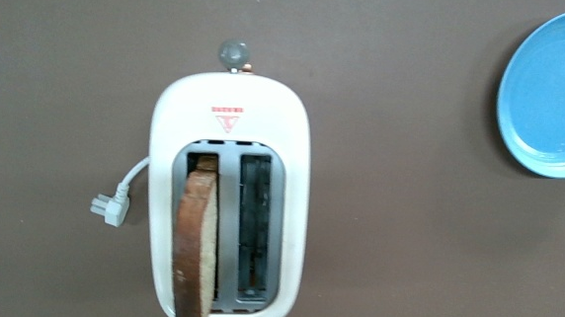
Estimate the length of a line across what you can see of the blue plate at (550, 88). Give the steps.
Real span ~ 18.5 cm
Edge pixels: (550, 21), (550, 176)
Apparent span = 176 - 21 = 155 px
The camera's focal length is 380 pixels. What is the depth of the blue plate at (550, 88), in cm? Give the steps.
Distance from the camera = focal length * real span / apparent span = 380 * 18.5 / 155 = 45.4 cm
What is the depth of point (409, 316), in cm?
53.7
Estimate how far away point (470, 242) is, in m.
0.519
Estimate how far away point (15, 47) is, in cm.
41.3
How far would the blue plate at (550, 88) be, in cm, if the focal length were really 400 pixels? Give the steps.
Distance from the camera = focal length * real span / apparent span = 400 * 18.5 / 155 = 47.7 cm
